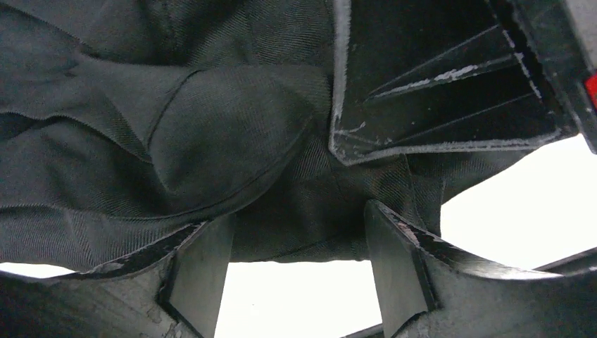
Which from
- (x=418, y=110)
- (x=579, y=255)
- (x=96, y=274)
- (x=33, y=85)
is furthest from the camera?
(x=579, y=255)

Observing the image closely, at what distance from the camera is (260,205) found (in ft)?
0.465

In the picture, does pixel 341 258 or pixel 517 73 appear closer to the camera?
pixel 517 73

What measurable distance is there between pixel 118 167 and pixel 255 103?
0.224ft

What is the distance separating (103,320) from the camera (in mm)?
53

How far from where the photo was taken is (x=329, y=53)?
136mm

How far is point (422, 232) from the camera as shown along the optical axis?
101mm

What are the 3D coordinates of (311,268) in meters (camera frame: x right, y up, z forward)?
(0.005, -0.056, 0.173)

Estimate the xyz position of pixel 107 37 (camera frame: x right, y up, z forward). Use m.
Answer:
(-0.082, 0.055, 0.126)

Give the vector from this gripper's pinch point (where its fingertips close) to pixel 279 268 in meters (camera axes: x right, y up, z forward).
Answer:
(-0.011, -0.038, 0.025)

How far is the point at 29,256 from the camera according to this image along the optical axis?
14.0 cm

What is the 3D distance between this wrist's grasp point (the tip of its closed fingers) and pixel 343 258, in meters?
0.036

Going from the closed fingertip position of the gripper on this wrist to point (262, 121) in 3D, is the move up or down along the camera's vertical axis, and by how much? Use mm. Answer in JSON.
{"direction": "up", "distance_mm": 37}

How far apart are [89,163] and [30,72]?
0.177 ft

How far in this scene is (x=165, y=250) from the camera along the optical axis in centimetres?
8.7

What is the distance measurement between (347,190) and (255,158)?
46 millimetres

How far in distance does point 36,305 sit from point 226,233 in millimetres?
89

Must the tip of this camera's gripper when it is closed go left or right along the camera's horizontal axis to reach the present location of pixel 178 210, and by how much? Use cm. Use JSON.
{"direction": "left", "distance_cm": 5.0}

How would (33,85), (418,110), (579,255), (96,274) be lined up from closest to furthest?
(96,274) → (418,110) → (33,85) → (579,255)

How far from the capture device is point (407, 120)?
96 millimetres

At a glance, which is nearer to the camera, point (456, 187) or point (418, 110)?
point (418, 110)

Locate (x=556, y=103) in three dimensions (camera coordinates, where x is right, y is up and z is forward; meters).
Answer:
(0.054, 0.014, 0.064)

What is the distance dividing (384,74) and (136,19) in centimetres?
10.7

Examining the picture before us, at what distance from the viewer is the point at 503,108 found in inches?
2.89

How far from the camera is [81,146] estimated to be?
13.0 cm

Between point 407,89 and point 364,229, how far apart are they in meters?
0.082

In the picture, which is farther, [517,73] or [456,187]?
[456,187]
